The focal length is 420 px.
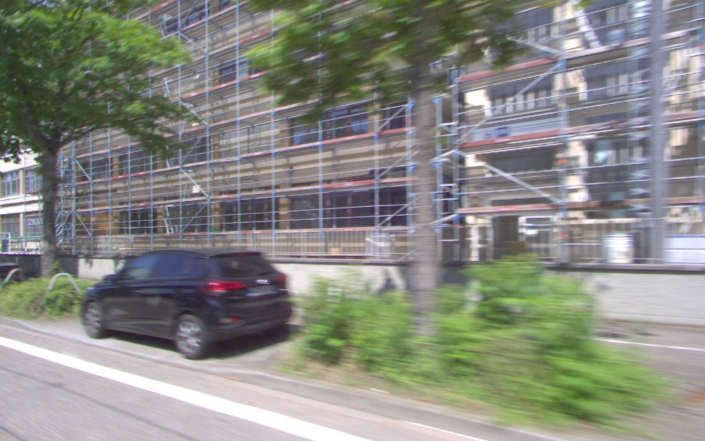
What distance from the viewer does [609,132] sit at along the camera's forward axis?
1088 centimetres

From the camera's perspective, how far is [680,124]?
10.1m

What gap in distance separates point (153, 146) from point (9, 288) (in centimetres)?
467

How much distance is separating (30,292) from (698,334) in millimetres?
12384

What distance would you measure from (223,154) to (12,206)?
32556mm

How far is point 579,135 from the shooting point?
35.5ft

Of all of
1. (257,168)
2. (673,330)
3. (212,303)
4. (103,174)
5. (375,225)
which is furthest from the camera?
(103,174)

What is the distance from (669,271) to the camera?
651 centimetres

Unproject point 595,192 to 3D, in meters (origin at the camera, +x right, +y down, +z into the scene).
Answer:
(7.26, -0.81, 12.30)

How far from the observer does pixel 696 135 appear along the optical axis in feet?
35.7

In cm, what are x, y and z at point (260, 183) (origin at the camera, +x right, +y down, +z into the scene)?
(-535, -205, 2441)

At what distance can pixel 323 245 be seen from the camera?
71.2 feet

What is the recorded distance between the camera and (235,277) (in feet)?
19.5

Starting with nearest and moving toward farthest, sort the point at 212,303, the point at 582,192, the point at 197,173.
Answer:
the point at 212,303 → the point at 582,192 → the point at 197,173

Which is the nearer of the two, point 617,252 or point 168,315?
point 168,315

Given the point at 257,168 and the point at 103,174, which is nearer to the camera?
the point at 257,168

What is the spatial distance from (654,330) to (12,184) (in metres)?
55.6

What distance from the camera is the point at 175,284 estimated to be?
19.6 ft

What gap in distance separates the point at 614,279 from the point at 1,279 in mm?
14114

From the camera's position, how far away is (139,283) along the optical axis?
6447mm

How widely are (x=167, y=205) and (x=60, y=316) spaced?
20.8 meters

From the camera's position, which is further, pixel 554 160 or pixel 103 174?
pixel 103 174

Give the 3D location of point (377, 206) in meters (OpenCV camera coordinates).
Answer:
(1.12, -0.58, 18.17)
